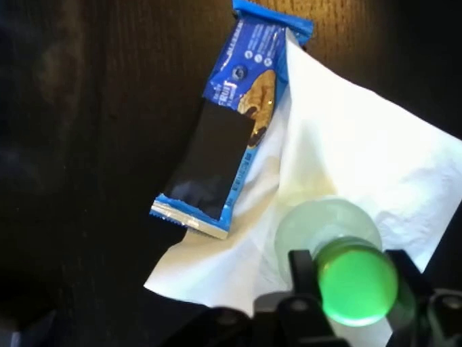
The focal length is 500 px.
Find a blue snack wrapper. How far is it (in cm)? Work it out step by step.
Location: (237, 113)
Opposite edges: (191, 229), (275, 11)
Apparent size = sqrt((275 - 191)^2 + (229 - 11)^2) = 234 px
Actual size ≈ 13.5 cm
Distance = focal length * actual size / apparent size = 500 * 13.5 / 234 = 28.8 cm
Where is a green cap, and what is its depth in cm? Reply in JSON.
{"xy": [358, 287], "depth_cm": 14.6}
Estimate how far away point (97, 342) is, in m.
0.327
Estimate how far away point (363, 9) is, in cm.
30.2
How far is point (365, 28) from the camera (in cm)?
30.3
